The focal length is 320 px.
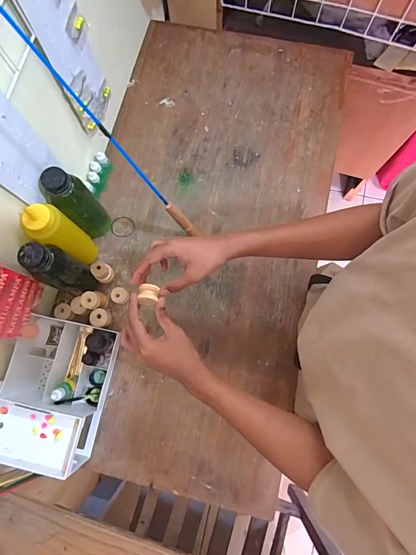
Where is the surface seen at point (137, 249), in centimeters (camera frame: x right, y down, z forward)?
(-14.6, -5.7, 66.6)

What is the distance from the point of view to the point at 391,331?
28.1cm

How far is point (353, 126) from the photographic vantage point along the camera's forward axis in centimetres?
100.0

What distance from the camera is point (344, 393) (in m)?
0.326

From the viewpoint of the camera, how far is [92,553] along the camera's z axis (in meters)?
0.479

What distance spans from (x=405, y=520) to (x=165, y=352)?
0.305 meters

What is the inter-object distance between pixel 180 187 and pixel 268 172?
0.192 m

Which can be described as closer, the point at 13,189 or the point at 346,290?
the point at 346,290

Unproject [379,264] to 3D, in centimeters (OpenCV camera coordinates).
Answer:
(18.0, -1.3, 33.8)

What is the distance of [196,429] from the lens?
0.591 metres

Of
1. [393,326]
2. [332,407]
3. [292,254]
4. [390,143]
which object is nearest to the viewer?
[393,326]

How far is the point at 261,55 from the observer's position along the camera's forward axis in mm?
765

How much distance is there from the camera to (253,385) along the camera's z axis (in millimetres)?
595

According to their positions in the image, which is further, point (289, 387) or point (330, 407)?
point (289, 387)

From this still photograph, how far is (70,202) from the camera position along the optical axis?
54.1cm

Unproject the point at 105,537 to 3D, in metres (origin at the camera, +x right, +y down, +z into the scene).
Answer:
(-0.152, 0.387, 0.481)

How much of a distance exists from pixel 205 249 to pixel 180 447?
0.371m

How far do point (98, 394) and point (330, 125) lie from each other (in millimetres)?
744

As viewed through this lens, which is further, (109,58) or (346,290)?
(109,58)

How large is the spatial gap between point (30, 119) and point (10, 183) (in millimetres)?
155

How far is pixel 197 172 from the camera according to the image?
0.703 m

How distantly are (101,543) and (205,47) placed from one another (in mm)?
990

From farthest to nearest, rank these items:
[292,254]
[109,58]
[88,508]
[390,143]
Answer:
[390,143]
[109,58]
[88,508]
[292,254]
